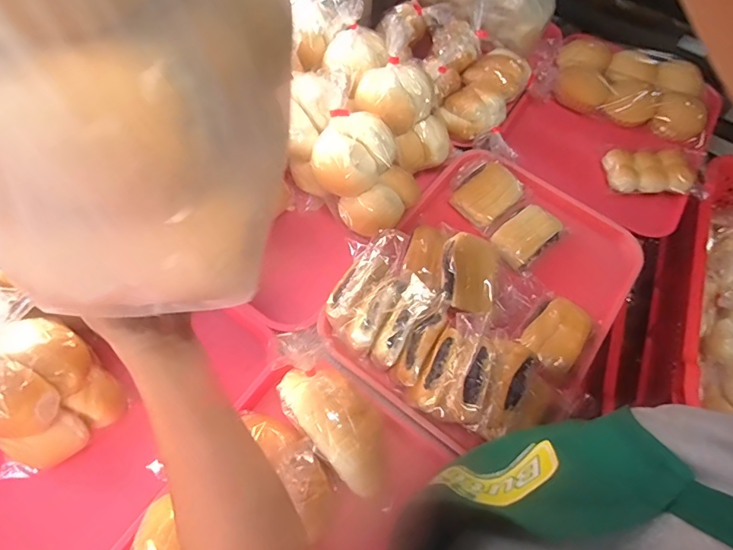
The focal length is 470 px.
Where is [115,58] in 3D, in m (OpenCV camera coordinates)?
(-0.096, -0.083, 0.178)

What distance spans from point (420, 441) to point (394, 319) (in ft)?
0.467

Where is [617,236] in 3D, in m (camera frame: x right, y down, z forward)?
(0.366, -0.057, 0.690)

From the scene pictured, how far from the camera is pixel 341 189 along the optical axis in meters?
0.603

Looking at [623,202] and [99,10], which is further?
[623,202]

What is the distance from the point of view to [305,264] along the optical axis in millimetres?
661

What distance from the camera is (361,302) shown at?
544mm

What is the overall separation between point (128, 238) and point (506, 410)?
42.3 centimetres

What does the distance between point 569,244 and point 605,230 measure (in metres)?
0.055

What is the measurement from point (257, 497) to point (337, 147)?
0.398 m

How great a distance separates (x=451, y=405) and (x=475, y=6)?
0.657 meters

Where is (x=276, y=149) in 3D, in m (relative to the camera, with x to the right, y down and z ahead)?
(-0.056, -0.078, 0.290)

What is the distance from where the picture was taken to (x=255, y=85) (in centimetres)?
26.4

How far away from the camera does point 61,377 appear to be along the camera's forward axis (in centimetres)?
44.6

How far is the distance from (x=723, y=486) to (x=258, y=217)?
0.261 metres

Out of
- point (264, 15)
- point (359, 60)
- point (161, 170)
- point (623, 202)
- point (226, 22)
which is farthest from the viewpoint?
point (623, 202)

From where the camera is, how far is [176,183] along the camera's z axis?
215 mm

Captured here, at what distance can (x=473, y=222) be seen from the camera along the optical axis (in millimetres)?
685

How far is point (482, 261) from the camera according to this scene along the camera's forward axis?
0.621 metres

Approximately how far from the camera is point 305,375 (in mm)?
482

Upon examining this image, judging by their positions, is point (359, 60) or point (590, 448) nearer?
point (590, 448)

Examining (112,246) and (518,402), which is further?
(518,402)

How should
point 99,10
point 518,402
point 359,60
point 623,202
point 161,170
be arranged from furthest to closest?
point 623,202, point 359,60, point 518,402, point 161,170, point 99,10
